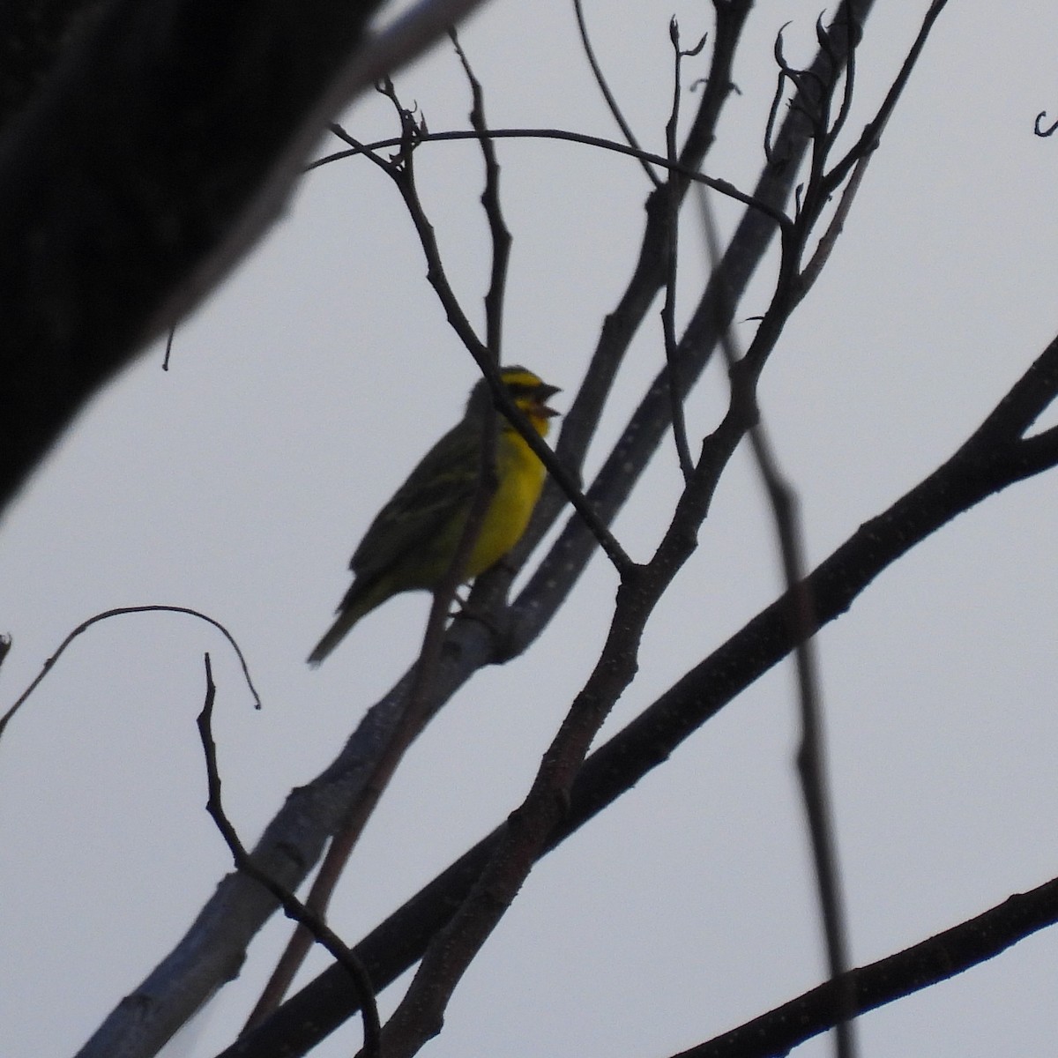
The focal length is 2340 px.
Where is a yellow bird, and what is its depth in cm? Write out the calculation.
Location: (446, 507)
Edges: (311, 663), (555, 386)
Size in the image = sqrt((555 - 311)^2 + (663 - 386)^2) = 369 px
Physical size: about 11.4 cm
Depth = focal length * physical size / size in the image = 2340 * 11.4 / 369 = 72.3 cm
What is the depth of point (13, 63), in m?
0.34
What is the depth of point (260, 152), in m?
0.29
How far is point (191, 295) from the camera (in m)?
0.29
